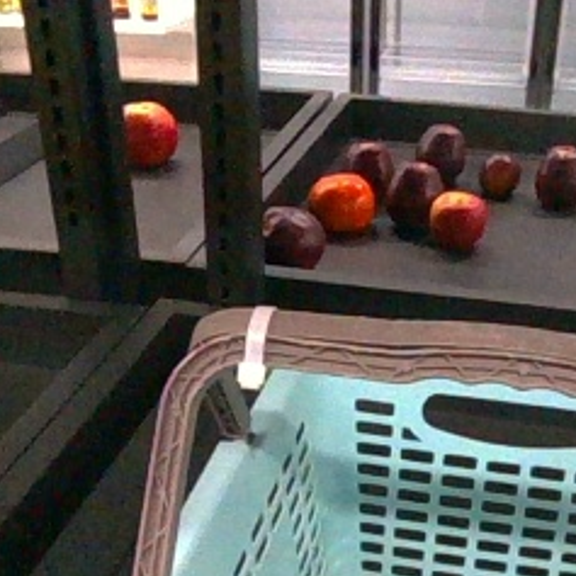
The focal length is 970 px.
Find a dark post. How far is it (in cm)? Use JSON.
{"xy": [234, 88], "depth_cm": 81.3}
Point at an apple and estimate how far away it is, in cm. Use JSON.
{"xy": [460, 217], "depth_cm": 120.6}
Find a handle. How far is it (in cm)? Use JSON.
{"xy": [477, 356], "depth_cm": 37.0}
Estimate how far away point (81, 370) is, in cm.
81.3
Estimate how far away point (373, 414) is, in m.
0.591
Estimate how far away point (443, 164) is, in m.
1.420
